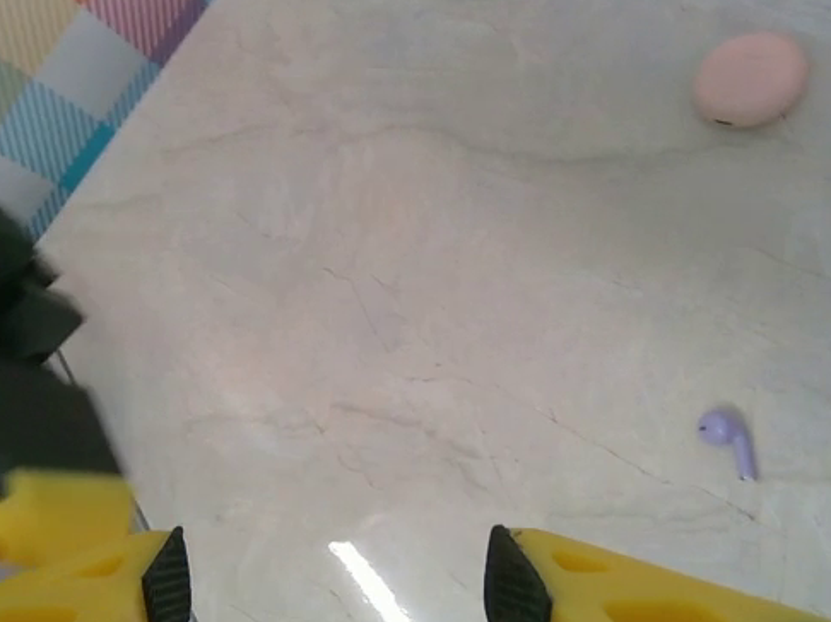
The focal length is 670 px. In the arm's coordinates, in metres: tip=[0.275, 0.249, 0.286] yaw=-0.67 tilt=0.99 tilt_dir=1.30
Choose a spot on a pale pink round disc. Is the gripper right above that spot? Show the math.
Pale pink round disc: at (749, 82)
Where the gripper would land: (644, 593)
Error right in the picture ≈ 0.098 m
Error up in the picture ≈ 0.236 m
Picture right, in the arm's axes = (cos(yaw), sin(yaw)) = (cos(-0.67), sin(-0.67)) = (0.784, -0.621)
Picture up, in the arm's axes = (-sin(yaw), cos(yaw)) = (0.621, 0.784)
Move = error right × picture right + error up × picture up = 0.098 × (0.784, -0.621) + 0.236 × (0.621, 0.784) = (0.223, 0.124) m
Goal = tip + move = (0.275, 0.249) + (0.223, 0.124) = (0.498, 0.373) m
Distance to move = √(0.223² + 0.124²) = 0.255 m
Lined up (within 0.02 m)? 0.255 ≥ 0.02, so no
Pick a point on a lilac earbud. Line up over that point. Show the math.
Lilac earbud: at (722, 428)
Where the gripper would land: (644, 593)
Error right in the picture ≈ 0.047 m
Error up in the picture ≈ 0.068 m
Picture right, in the arm's axes = (cos(yaw), sin(yaw)) = (cos(-0.67), sin(-0.67)) = (0.784, -0.621)
Picture up, in the arm's axes = (-sin(yaw), cos(yaw)) = (0.621, 0.784)
Move = error right × picture right + error up × picture up = 0.047 × (0.784, -0.621) + 0.068 × (0.621, 0.784) = (0.079, 0.024) m
Goal = tip + move = (0.275, 0.249) + (0.079, 0.024) = (0.354, 0.273) m
Distance to move = √(0.079² + 0.024²) = 0.083 m
Lined up before moving (within 0.02 m)? 0.083 ≥ 0.02, so no
